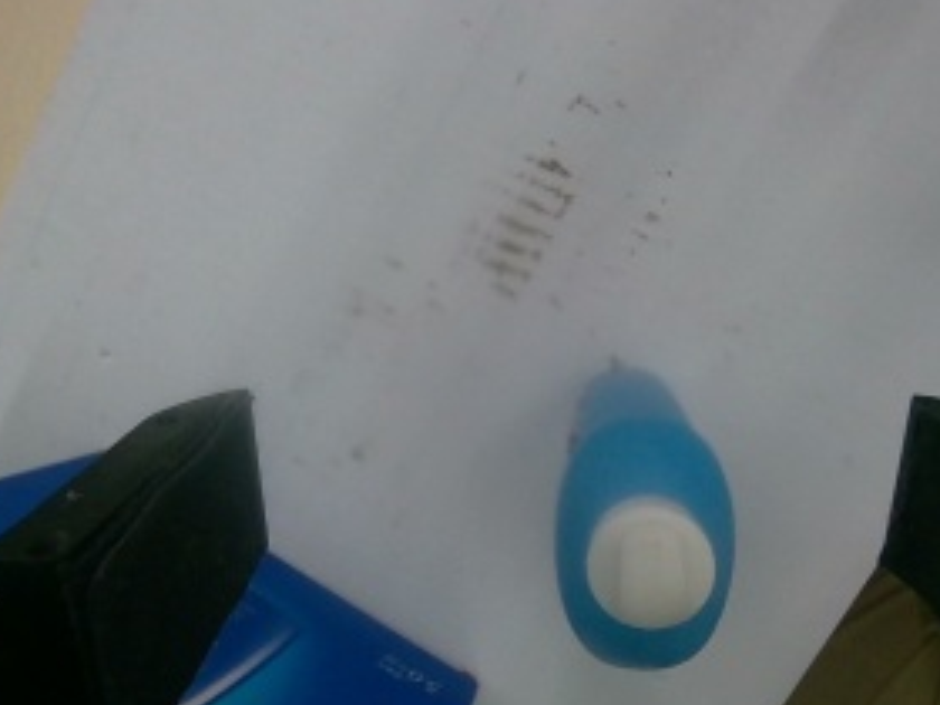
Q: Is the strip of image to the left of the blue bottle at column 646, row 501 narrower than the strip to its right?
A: No
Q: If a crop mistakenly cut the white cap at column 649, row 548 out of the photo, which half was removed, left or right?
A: Right
